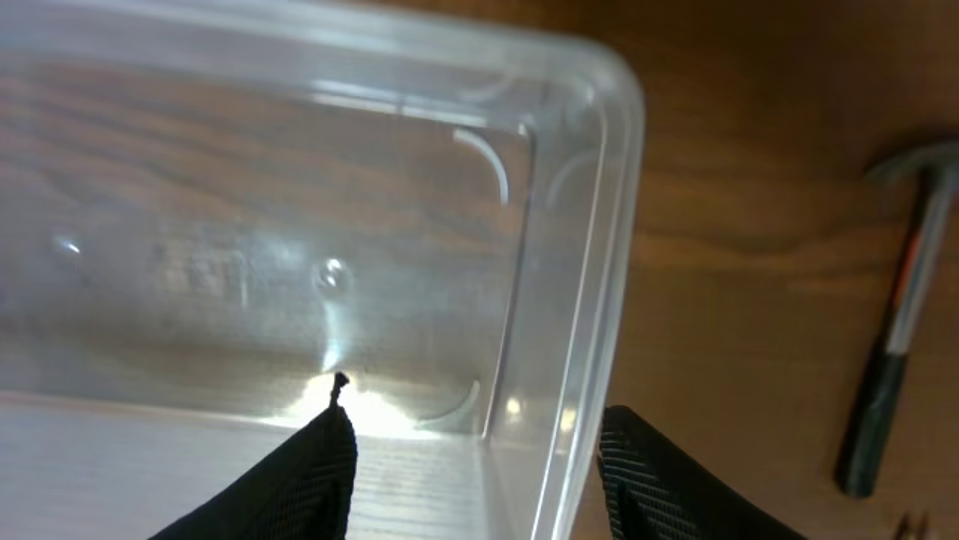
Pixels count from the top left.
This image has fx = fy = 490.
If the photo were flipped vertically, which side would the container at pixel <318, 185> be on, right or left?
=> Left.
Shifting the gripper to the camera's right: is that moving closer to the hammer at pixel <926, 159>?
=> Yes.
